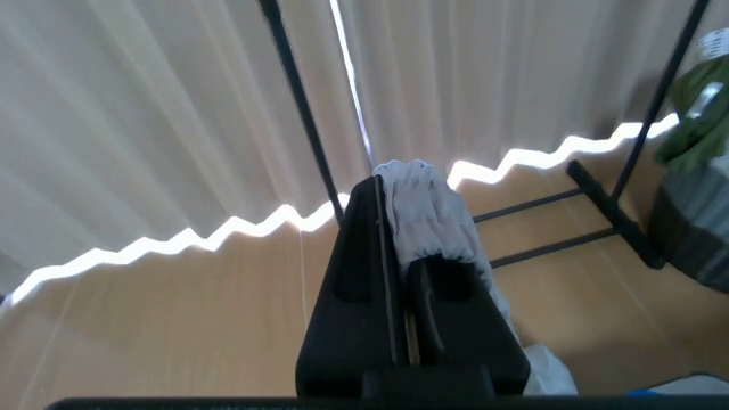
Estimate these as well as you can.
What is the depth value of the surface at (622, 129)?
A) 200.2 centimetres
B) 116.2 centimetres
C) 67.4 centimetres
B)
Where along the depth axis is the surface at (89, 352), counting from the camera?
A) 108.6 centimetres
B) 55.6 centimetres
A)
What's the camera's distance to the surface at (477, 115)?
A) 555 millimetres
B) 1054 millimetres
B)
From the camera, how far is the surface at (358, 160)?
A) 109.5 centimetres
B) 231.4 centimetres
A)
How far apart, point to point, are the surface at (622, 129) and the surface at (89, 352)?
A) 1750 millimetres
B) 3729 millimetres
A)
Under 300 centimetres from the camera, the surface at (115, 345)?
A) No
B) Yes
B)
